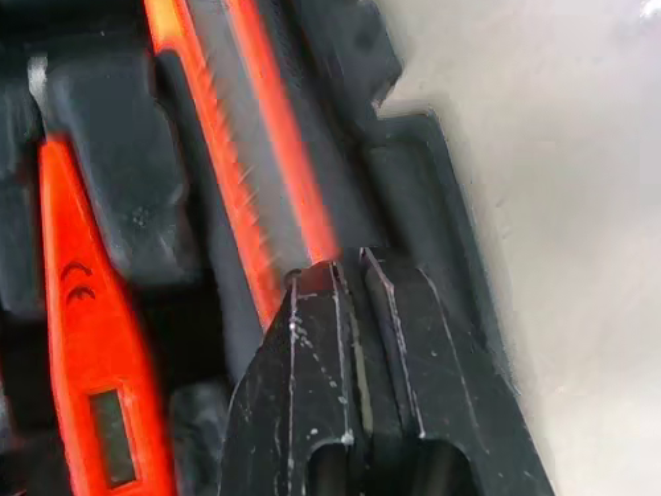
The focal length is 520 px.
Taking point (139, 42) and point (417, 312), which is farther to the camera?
point (139, 42)

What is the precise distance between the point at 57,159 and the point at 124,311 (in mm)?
33

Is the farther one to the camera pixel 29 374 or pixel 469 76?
pixel 469 76

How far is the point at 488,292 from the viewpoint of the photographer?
0.105m

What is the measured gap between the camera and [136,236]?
0.096 meters

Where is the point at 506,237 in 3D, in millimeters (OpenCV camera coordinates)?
(42, -3, 128)

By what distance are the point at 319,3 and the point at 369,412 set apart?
0.088 meters

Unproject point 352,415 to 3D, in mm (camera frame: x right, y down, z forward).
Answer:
(2, 19, 58)

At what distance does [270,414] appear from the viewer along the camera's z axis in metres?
0.060

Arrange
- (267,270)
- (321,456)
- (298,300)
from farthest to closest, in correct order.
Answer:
(267,270) → (298,300) → (321,456)

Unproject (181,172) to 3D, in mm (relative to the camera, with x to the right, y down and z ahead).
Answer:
(-29, -15, 99)

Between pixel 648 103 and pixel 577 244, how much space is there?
0.047 metres

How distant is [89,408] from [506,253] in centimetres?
9.7

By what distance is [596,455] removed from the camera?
121 mm

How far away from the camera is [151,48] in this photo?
0.361 feet

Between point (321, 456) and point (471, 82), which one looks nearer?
point (321, 456)

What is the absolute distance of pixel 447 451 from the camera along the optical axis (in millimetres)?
57

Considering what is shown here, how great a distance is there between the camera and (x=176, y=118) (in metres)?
0.107

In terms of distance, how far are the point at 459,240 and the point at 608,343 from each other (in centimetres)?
5.2

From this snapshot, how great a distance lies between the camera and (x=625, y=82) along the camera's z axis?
14.4 cm

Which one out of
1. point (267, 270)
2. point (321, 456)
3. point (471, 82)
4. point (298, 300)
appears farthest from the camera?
point (471, 82)

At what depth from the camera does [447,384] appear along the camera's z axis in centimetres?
6.2
